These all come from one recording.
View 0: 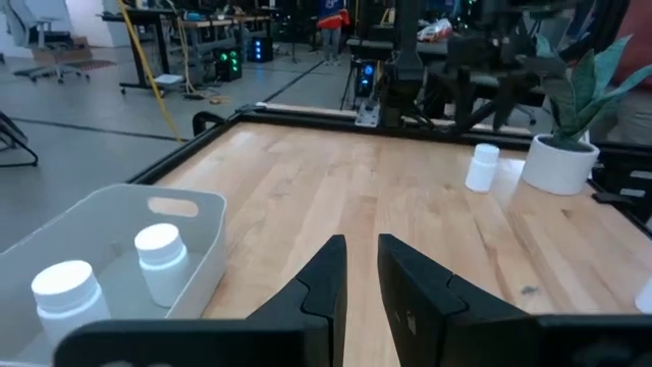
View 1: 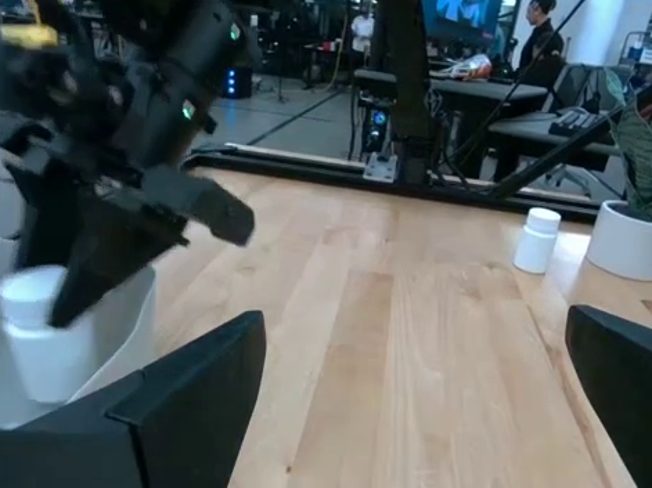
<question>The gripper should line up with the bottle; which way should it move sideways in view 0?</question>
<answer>left</answer>
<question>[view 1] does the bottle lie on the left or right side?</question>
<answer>left</answer>
